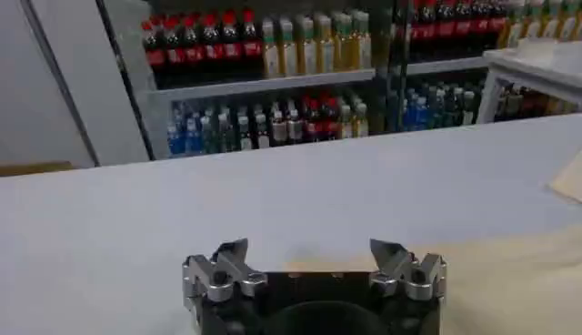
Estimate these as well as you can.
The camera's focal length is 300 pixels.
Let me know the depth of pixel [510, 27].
1.195 m
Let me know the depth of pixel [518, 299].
0.232 m
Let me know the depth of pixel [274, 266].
0.278 m
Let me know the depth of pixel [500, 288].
0.241 m
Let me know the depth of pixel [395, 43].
1.073 m
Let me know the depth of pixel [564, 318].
0.217 m
